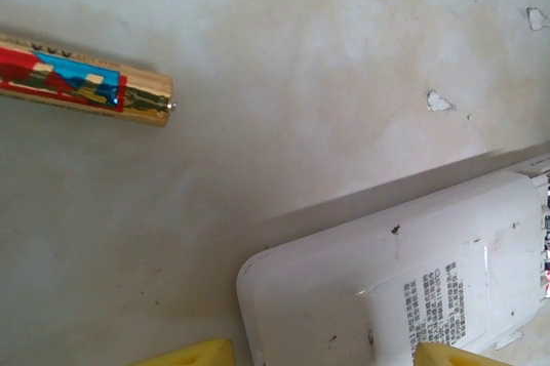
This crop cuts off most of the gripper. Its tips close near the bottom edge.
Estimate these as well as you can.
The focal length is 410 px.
Looking down from my wrist, is the battery seen at <44, 74> off to my left?
Yes
Compute the up-down displacement of the battery seen at <44, 74> from the gripper's pointing axis in the end effector's frame. I need it in inches. Use signs: + is up.
2.5
What depth would a depth sensor at the camera report for the battery seen at <44, 74> (inches)?
2.6
